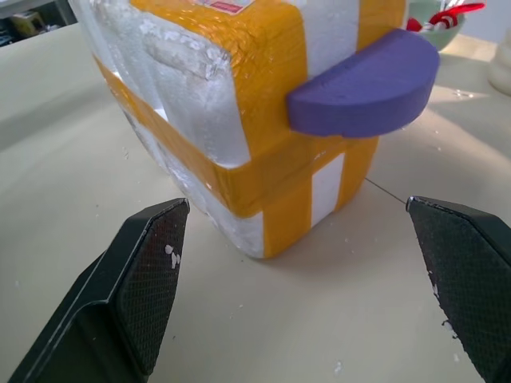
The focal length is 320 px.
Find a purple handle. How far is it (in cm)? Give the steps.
Position in the image: (363, 76)
Edges: (305, 134), (437, 54)
Size in pixels = √((437 − 305)² + (134 − 54)²) = 154 px
True size ≈ 8.5 cm
Depth = focal length × true size / size in pixels = 320 × 8.5 / 154 = 17.7 cm
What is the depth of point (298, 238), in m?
0.29
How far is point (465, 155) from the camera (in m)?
0.36
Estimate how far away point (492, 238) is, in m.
0.07
